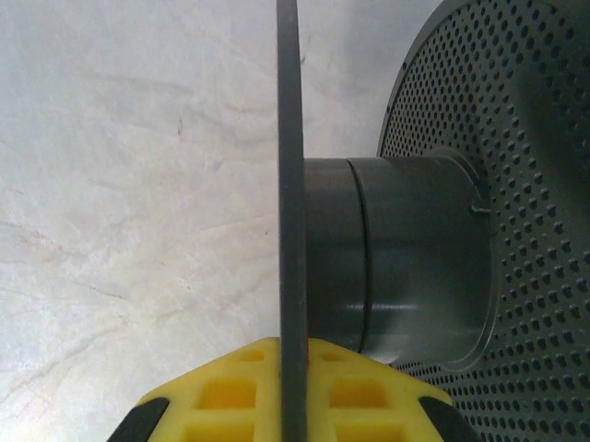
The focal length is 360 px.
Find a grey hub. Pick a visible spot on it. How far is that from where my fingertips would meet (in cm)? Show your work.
Where the fingertips would meet: at (292, 359), depth ≈ 9.3 cm
Grey hub: at (406, 258), depth ≈ 10.5 cm
Forward = object depth - fingertip depth = 10.5 - 9.3 = 1.2 cm
Right of the fingertips ≈ 3.3 cm
Down from the fingertips ≈ -2.5 cm
Distance = √(forward² + right² + down²) = √(1.2² + 3.3² + (-2.5)²) = 4.3 cm
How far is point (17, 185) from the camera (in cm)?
27.1
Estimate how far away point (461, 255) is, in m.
0.105
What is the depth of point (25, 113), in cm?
27.2
